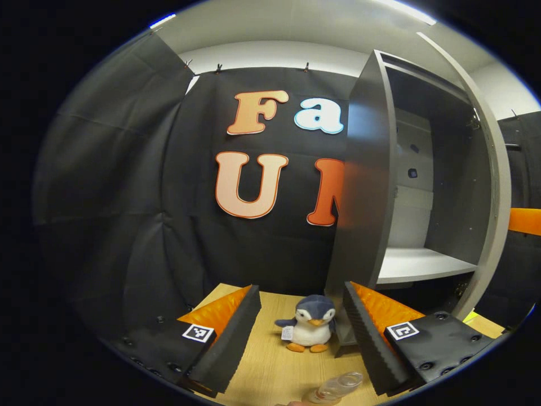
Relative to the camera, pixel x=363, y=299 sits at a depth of 10cm.
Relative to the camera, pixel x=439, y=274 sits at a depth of 22cm.
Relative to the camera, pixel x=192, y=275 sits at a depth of 78cm.
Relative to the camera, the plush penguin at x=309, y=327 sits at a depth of 34cm.
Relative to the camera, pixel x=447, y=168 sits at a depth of 39cm.
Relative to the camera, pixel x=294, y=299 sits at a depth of 67cm.
